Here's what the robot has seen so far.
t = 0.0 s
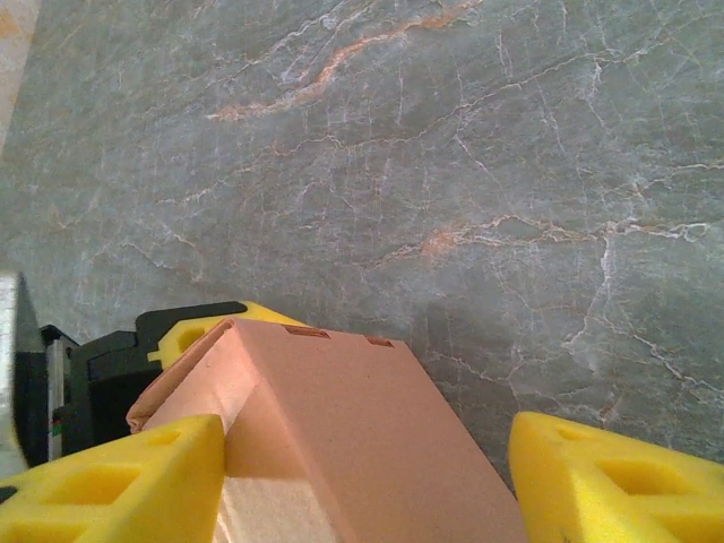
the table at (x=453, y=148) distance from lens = 18.3 cm
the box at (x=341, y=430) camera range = 10.0 cm
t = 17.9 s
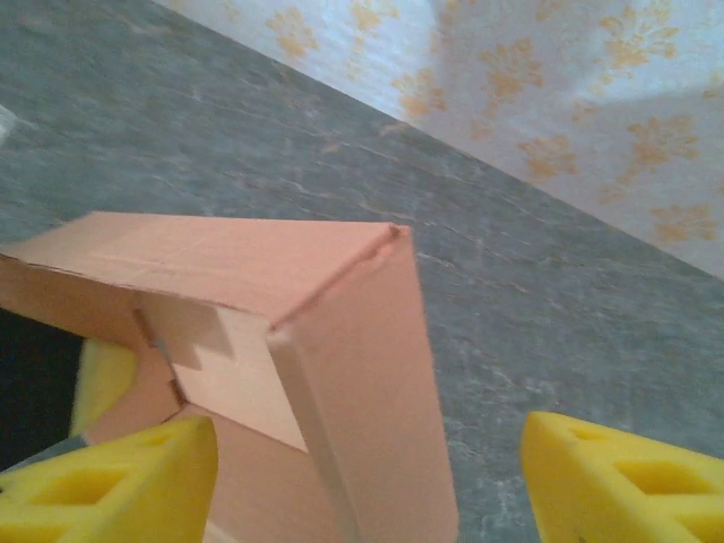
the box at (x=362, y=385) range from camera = 8.6 cm
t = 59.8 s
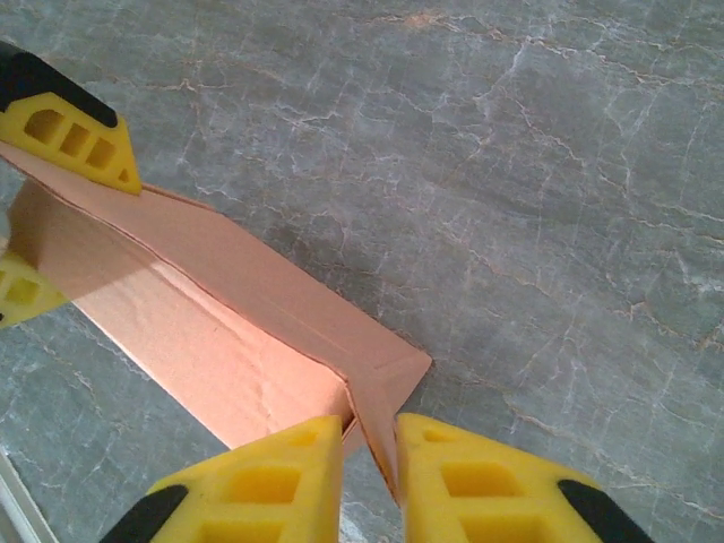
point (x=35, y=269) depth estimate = 15.3 cm
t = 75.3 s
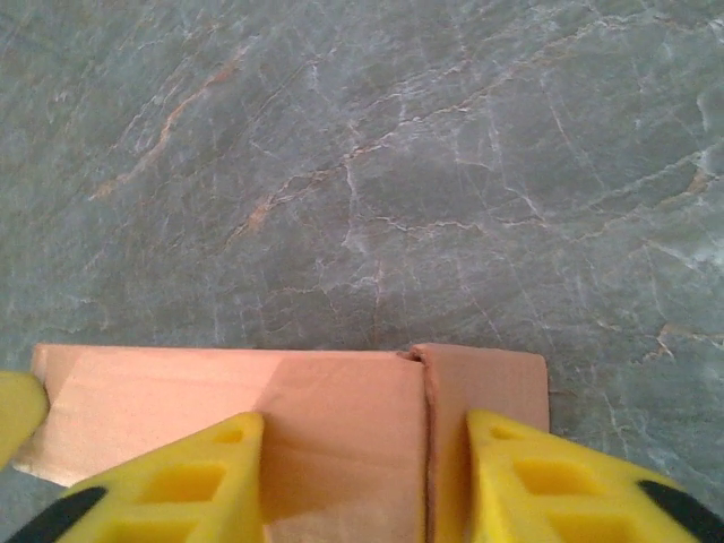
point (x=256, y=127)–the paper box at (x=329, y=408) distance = 20.8 cm
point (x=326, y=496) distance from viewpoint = 7.9 cm
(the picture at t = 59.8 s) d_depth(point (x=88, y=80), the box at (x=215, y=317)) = 17.5 cm
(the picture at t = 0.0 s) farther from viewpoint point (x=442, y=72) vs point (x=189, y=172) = point (x=189, y=172)
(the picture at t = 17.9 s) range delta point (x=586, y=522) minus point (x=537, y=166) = -37.5 cm
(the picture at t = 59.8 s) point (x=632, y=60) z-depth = 22.1 cm
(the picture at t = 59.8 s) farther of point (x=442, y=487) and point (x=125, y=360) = point (x=125, y=360)
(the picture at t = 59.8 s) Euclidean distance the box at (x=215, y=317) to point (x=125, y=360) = 16.8 cm
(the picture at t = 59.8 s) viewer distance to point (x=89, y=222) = 14.7 cm
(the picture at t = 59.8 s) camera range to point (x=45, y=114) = 13.8 cm
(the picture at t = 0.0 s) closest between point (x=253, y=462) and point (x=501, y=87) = point (x=253, y=462)
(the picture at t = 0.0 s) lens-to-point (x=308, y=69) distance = 23.5 cm
